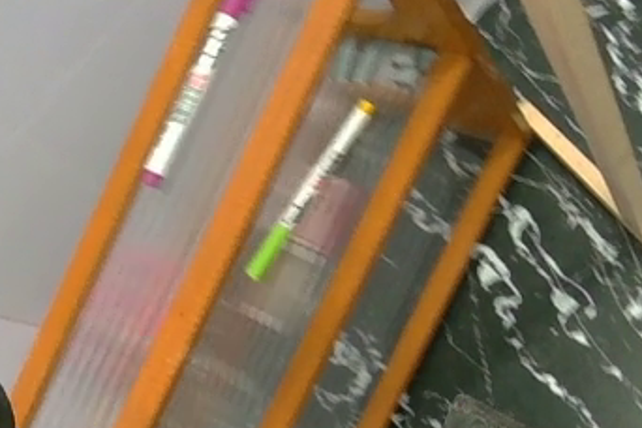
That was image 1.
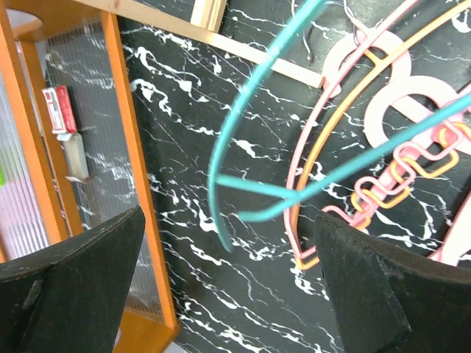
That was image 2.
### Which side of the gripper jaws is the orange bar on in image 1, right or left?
Right

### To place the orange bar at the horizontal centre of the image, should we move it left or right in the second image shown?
Right

